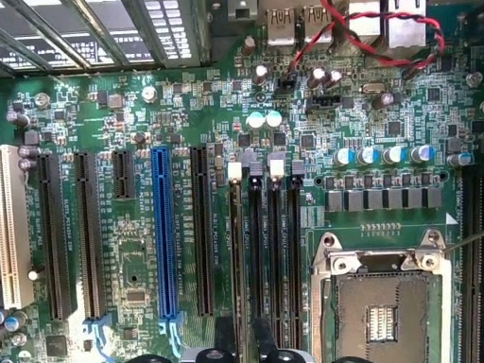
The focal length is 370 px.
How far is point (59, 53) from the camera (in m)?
0.177
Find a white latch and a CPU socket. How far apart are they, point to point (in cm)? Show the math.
White latch: pixel (233, 169), depth ≈ 18.4 cm
CPU socket: pixel (382, 316), depth ≈ 20.4 cm
Gap across the image ≈ 11.4 cm
Depth gap = 20.4 − 18.4 = 2.0 cm
Total distance = √(gap across the image² + depth gap²) = √(11.4² + 2.0²) = 11.6 cm
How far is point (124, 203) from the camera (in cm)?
20.6
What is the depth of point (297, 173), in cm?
18.5
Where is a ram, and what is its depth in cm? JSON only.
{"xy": [238, 276], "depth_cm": 20.4}
